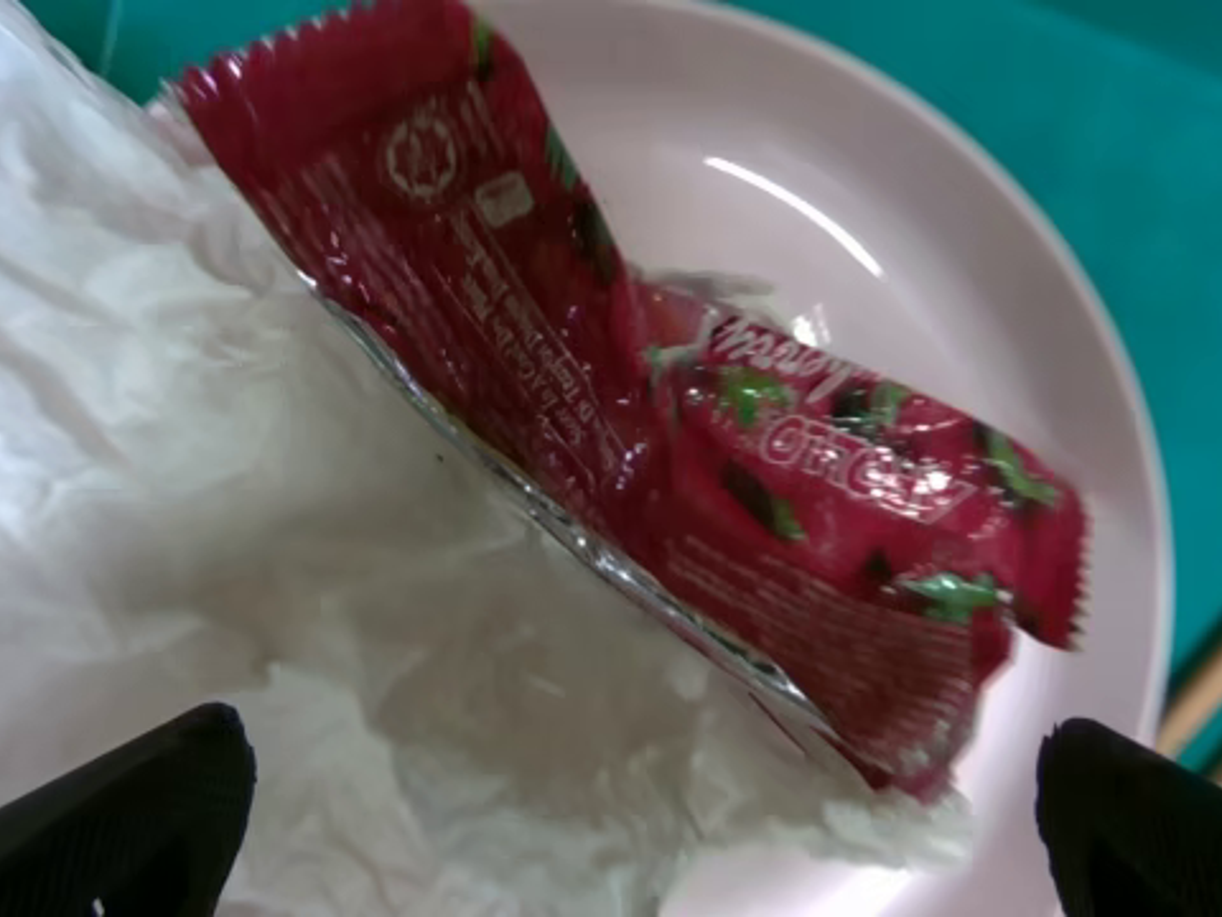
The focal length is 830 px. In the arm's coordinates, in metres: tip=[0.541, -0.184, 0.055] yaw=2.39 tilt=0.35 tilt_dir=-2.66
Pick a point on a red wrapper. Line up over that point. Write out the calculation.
Red wrapper: pixel (854, 533)
Spot straight below the gripper: (625, 693)
Offset right in the image ≈ 0.035 m
Offset up in the image ≈ 0.020 m
Image right, in the arm's axes = (cos(yaw), sin(yaw)) = (cos(2.39), sin(2.39)) = (-0.731, 0.683)
Image up, in the arm's axes = (-sin(yaw), cos(yaw)) = (-0.683, -0.731)
Move = offset right · image right + offset up · image up = 0.035 · (-0.731, 0.683) + 0.020 · (-0.683, -0.731) = (-0.039, 0.009) m
Goal = tip + move = (0.541, -0.184) + (-0.039, 0.009) = (0.502, -0.175) m
Length of the move = √((-0.039)² + 0.009²) = 0.040 m
Lined up to begin with (within 0.02 m)? 0.040 ≥ 0.02, so no
